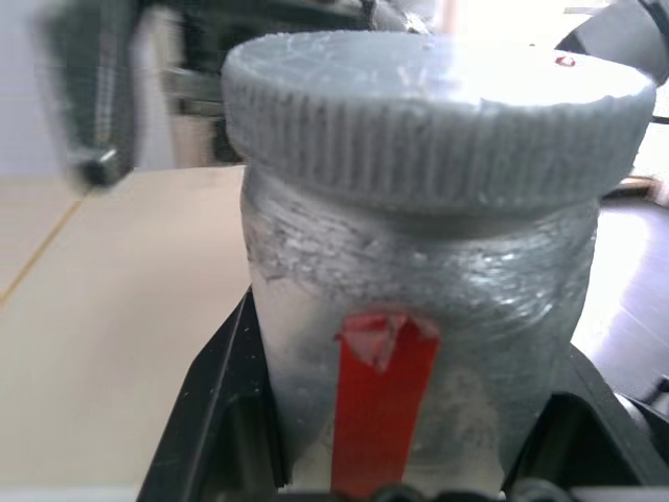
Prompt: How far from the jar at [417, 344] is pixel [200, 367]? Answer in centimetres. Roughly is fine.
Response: About 3 cm

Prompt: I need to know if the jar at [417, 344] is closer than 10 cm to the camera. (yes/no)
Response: Yes

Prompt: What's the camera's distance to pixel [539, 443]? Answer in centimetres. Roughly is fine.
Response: About 6 cm

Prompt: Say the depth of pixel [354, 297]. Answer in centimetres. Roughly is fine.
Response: About 6 cm

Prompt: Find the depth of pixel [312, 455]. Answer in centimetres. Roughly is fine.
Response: About 6 cm

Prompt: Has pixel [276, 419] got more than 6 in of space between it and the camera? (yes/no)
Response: No

